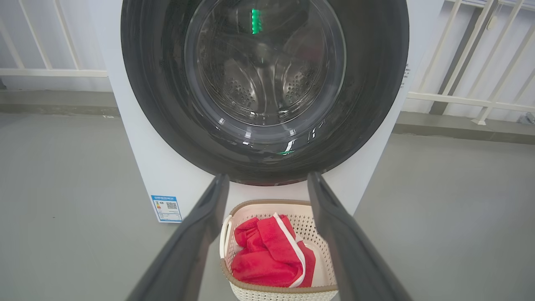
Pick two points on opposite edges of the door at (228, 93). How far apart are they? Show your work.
Actual size ~ 49.3 cm
Opposite edges: (134, 93), (397, 93)
Size in pixels = 397 - 134 = 263 px
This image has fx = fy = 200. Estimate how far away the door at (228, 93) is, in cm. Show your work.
Depth = focal length * actual size / size in pixels = 200 * 49.3 / 263 = 37.5 cm
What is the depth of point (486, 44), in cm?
127.1
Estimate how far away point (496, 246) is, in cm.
67.4
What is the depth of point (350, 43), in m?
0.35
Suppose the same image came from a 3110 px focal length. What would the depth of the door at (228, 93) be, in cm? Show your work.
Depth = focal length * actual size / size in pixels = 3110 * 49.3 / 263 = 583.0 cm
